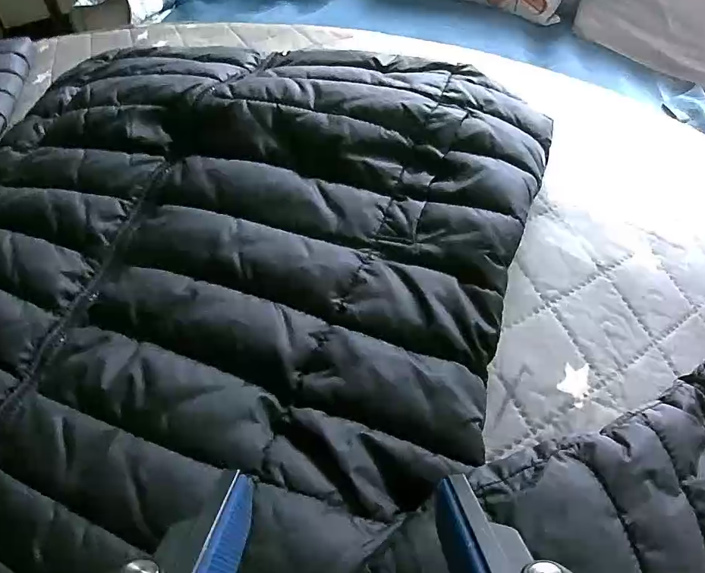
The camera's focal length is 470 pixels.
please estimate depth for the jacket at (217, 290)
Not visible? Then just say 'unknown'.
22.1 cm
what is distance between the point at (484, 199) and the point at (344, 151)
8.4 cm
